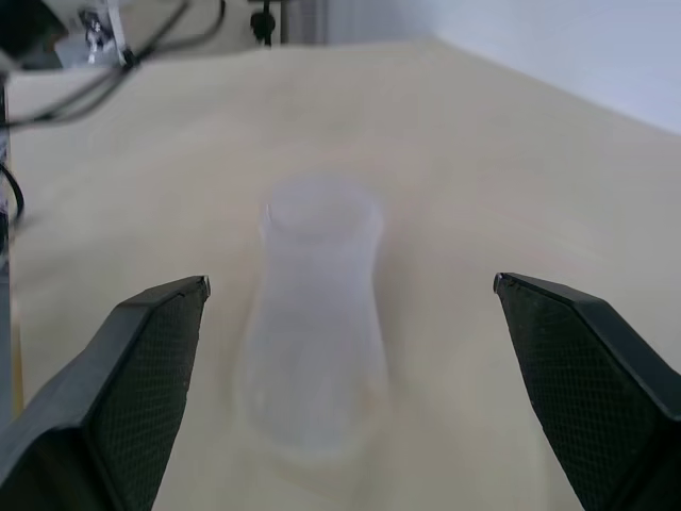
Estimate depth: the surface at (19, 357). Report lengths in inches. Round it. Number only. 9
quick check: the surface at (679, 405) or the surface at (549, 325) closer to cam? surface at (679, 405)
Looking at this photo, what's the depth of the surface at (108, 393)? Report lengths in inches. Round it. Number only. 2
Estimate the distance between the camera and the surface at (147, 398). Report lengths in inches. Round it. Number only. 3
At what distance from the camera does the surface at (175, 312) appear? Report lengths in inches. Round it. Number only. 3
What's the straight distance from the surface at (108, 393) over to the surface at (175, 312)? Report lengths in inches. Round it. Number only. 1
